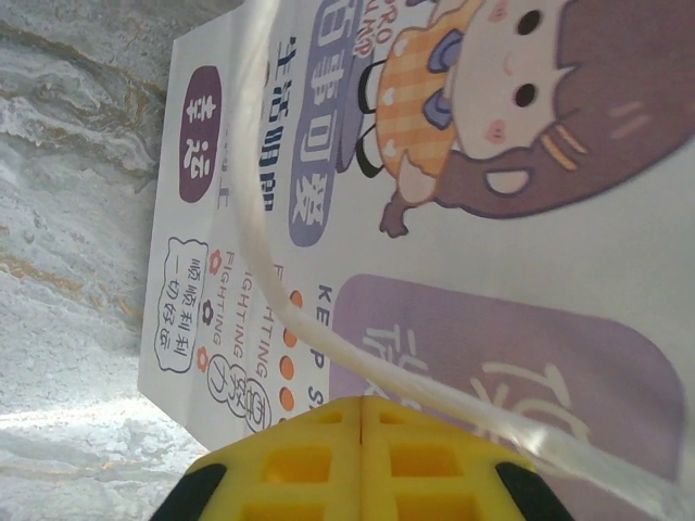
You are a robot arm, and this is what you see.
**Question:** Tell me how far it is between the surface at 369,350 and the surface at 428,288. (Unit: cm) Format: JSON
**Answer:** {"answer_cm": 2.7}

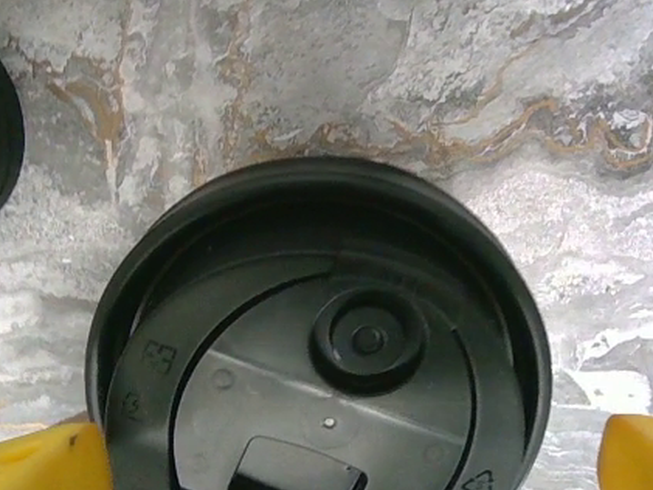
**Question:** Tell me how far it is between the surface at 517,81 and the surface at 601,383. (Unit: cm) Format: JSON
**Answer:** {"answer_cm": 12.2}

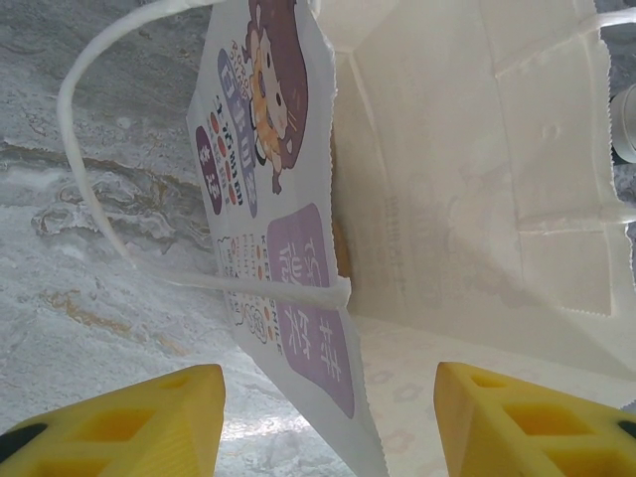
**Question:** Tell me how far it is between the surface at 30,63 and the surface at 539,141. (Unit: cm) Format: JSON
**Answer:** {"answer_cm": 36.9}

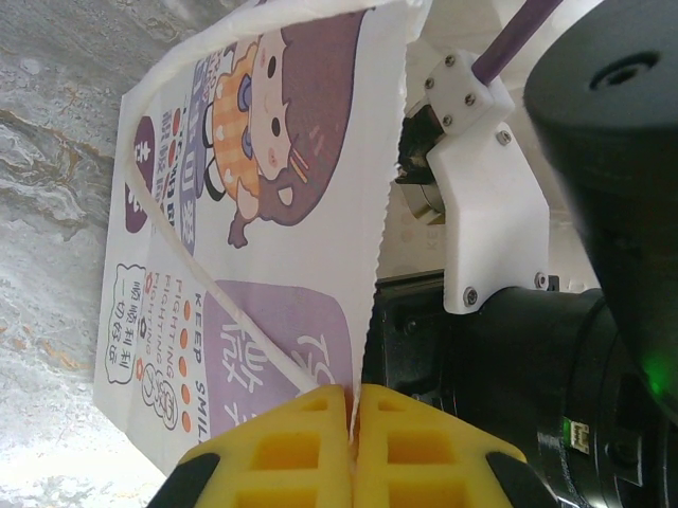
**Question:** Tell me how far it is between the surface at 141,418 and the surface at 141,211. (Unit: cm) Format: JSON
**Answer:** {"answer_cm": 11.8}

